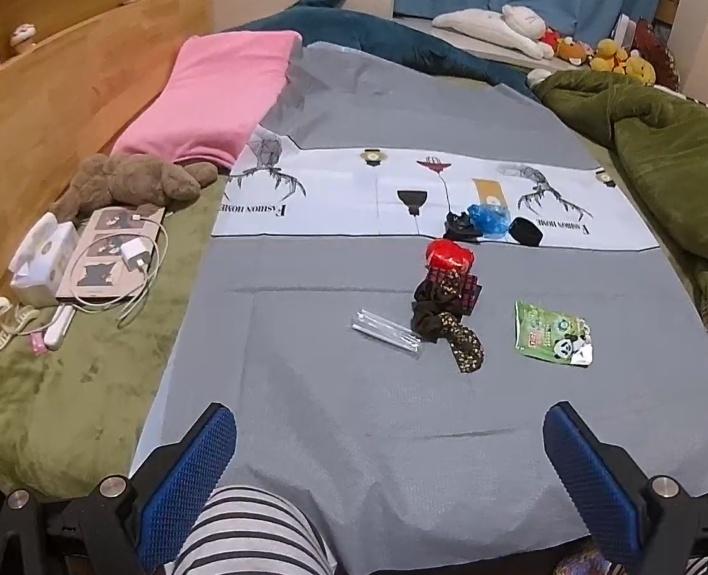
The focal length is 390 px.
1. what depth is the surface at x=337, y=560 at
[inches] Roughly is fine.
13 inches from the camera.
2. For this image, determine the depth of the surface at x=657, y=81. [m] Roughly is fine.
About 1.17 meters.
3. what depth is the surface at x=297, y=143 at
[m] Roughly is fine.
I'd say 0.84 meters.
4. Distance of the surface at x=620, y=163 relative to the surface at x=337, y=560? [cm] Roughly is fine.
Best guess: 118 centimeters.
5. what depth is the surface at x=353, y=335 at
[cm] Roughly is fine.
51 centimeters, roughly.
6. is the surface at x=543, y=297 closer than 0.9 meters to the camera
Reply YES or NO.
YES
